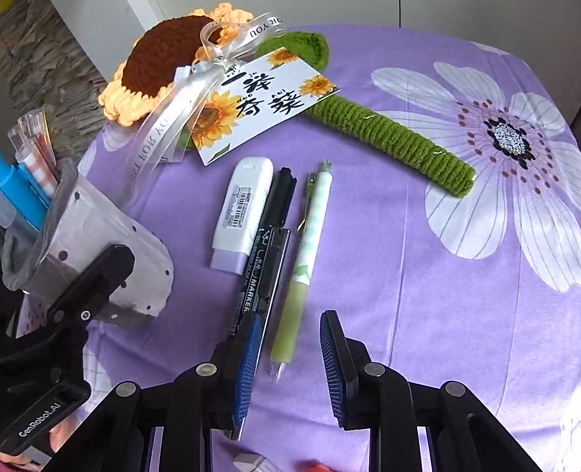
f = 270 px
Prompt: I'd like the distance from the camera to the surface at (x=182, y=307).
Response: 6.1 inches

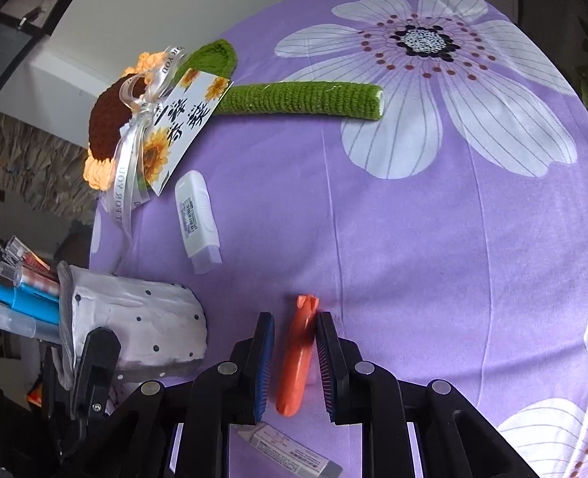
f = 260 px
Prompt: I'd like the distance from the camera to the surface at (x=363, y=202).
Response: 5.1 inches

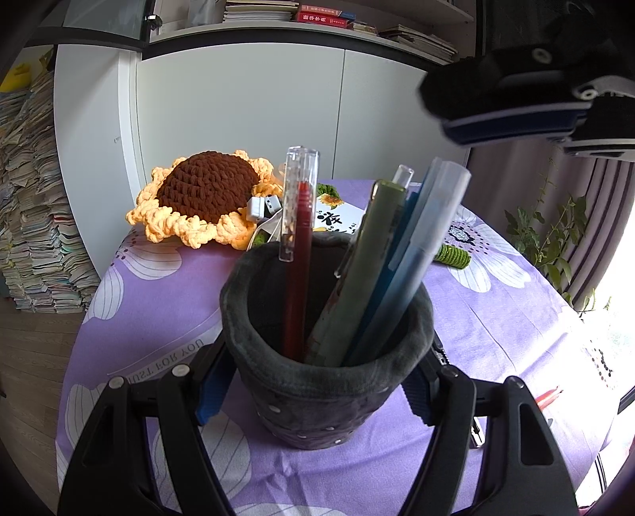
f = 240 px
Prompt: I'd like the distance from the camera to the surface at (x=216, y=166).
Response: 9.4 inches

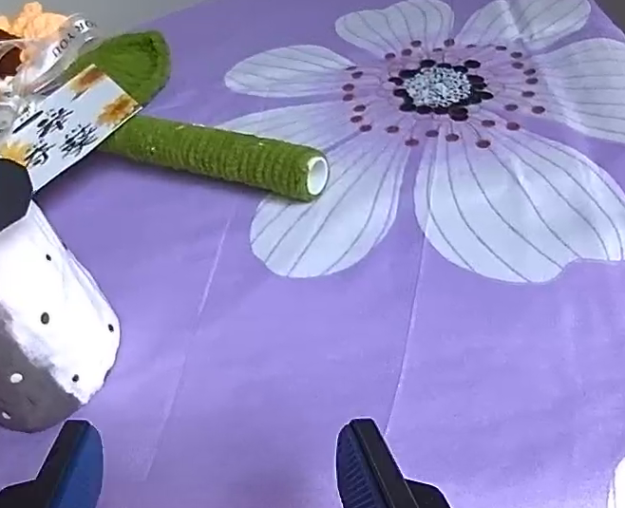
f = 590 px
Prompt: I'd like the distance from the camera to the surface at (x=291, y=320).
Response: 8.0 inches

